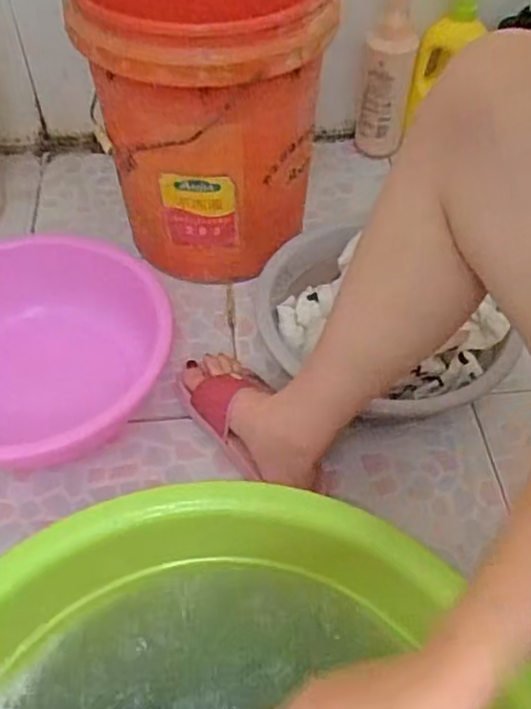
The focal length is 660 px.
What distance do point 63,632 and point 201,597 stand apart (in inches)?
4.57

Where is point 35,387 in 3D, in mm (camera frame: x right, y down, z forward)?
(-286, 42, 824)

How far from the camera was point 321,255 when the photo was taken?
86.8cm

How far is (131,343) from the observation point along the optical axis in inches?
32.72

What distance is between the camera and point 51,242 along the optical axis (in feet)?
2.80

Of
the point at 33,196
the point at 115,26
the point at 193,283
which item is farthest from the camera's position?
the point at 33,196

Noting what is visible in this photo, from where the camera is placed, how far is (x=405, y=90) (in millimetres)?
1081

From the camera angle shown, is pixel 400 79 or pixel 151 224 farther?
pixel 400 79

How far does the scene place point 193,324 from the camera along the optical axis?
0.90 meters

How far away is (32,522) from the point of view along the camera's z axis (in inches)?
28.42

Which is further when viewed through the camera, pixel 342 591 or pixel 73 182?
pixel 73 182

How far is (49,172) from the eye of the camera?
3.619 ft

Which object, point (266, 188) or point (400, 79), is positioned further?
point (400, 79)

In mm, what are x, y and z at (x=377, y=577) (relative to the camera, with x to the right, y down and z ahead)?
(92, 182, 523)

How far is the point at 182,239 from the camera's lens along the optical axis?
90.2 cm

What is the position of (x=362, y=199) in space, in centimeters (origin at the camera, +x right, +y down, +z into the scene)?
(16.3, -25.8, 111.9)

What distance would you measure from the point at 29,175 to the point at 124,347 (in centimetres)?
42.7

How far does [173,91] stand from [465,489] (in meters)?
0.54

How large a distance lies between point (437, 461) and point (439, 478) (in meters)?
0.02

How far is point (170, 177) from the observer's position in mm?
821

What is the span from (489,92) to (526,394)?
56.0 centimetres

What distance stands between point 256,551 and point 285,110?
0.50 metres

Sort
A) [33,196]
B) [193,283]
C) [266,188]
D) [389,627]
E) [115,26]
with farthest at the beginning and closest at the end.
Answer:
[33,196] → [193,283] → [266,188] → [115,26] → [389,627]
